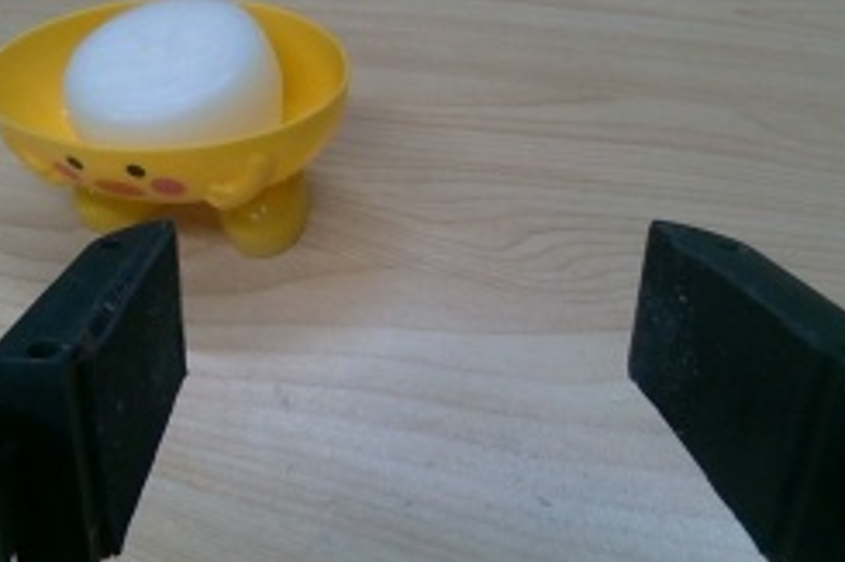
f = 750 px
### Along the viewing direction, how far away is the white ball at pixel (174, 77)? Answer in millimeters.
217mm, roughly.

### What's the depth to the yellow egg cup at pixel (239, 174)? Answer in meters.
Around 0.22m.

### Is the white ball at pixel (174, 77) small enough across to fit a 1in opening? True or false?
false

